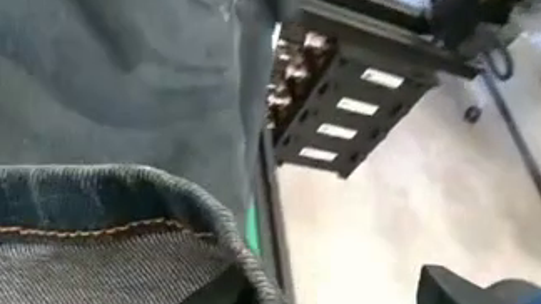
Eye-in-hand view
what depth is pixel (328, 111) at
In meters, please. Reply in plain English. It's roughly 0.570m from the lens.
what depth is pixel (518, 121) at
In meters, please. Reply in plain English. It's roughly 2.260m from the lens.
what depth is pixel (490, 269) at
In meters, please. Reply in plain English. It's roughly 1.650m from the lens.
